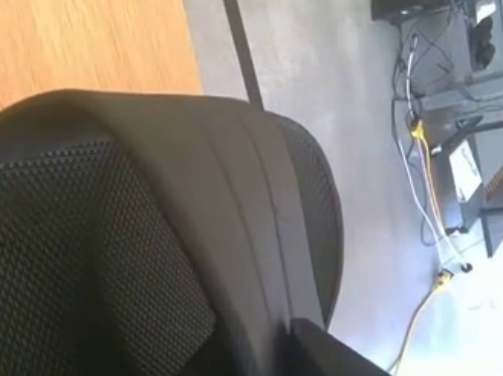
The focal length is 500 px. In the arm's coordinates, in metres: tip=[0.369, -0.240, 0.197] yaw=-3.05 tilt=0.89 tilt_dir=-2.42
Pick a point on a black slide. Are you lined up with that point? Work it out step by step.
Black slide: at (12, 283)
Spot straight below the gripper: (153, 343)
Gap right in the image ≈ -0.036 m
Gap up in the image ≈ 0.014 m
Image right, in the arm's axes = (cos(yaw), sin(yaw)) = (cos(-3.05), sin(-3.05)) = (-0.996, -0.091)
Image up, in the arm's axes = (-sin(yaw), cos(yaw)) = (0.091, -0.996)
Move = gap right × image right + gap up × image up = -0.036 × (-0.996, -0.091) + 0.014 × (0.091, -0.996) = (0.037, -0.011) m
Target = tip + move = (0.369, -0.240) + (0.037, -0.011) = (0.406, -0.251) m
Length of the move = √(0.037² + (-0.011)²) = 0.039 m
Lined up (within 0.02 m)? 0.039 ≥ 0.02, so no
